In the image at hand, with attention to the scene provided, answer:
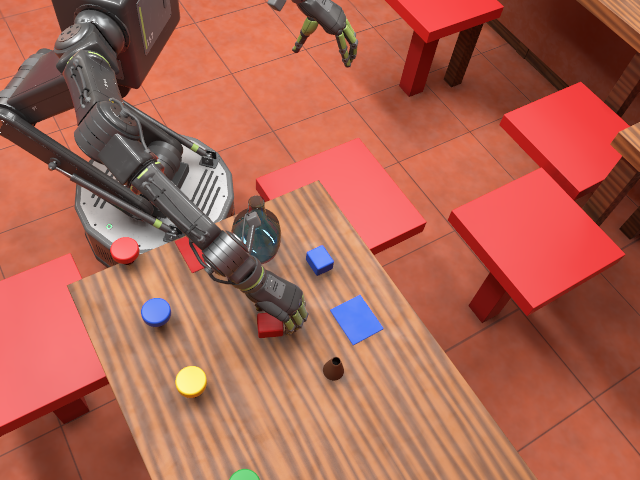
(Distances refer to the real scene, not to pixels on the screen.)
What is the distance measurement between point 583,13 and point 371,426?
211.7cm

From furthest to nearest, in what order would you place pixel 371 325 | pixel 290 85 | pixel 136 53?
pixel 290 85 > pixel 136 53 > pixel 371 325

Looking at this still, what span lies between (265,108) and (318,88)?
269 millimetres

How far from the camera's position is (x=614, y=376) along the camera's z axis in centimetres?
208.8

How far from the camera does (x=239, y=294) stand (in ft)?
4.154

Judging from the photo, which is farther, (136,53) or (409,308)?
(136,53)

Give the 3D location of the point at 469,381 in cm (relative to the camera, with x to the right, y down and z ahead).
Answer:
(49.5, 46.9, 203.0)

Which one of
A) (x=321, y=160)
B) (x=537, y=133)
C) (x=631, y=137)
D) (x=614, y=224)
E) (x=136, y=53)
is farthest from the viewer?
(x=614, y=224)

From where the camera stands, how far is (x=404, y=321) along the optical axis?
1267mm

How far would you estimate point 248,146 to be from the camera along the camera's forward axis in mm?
2494

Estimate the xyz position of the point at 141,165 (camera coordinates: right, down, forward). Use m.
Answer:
(-0.300, -0.125, 1.028)

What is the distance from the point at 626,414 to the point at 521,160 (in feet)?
3.569

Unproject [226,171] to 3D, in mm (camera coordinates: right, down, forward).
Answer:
(-320, -235, 2100)

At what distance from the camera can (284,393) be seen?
1161 mm

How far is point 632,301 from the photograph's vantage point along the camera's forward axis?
7.411 ft

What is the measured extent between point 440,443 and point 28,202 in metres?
1.784

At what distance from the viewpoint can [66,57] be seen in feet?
3.936

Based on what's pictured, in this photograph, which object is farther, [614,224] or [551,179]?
[614,224]

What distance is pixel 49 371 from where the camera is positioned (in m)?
1.415

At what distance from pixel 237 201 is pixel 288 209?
0.979 m

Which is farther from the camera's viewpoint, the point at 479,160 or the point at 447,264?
the point at 479,160

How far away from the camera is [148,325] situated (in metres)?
1.211

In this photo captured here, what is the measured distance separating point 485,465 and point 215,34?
233.6 cm
